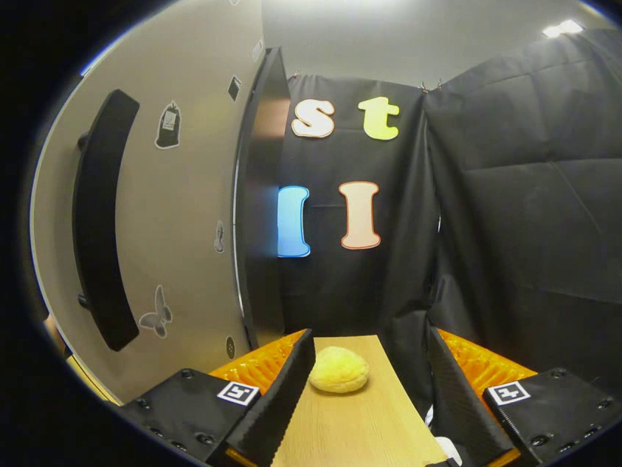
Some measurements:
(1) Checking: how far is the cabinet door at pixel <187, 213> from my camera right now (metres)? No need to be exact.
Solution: Somewhere near 0.24 m.
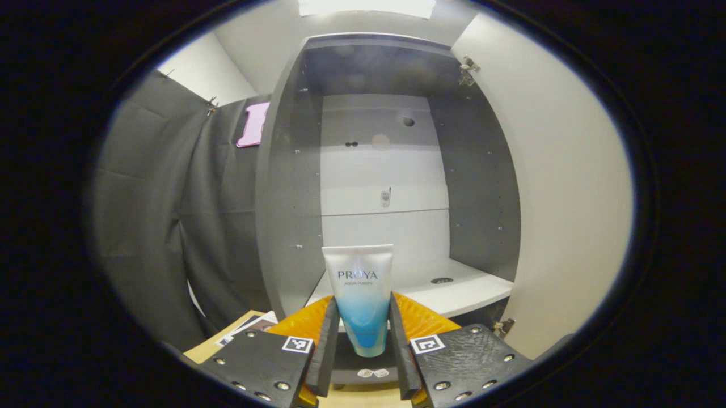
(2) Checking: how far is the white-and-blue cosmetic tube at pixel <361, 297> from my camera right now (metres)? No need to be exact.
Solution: Somewhere near 0.11 m.
